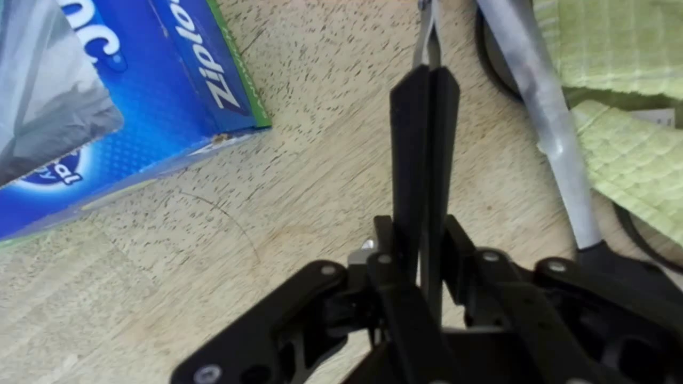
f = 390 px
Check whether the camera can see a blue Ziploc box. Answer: Yes.
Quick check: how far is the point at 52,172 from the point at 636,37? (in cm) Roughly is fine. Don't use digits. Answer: Twenty-seven centimetres.
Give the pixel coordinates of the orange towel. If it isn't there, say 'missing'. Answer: missing
